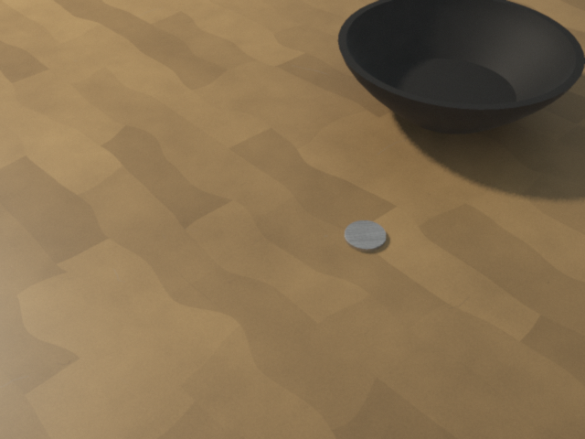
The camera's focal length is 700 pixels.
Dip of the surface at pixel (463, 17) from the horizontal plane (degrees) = 52°
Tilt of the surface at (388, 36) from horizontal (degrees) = 48°
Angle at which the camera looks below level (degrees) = 42°
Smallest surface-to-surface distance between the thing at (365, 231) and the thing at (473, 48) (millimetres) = 61 mm
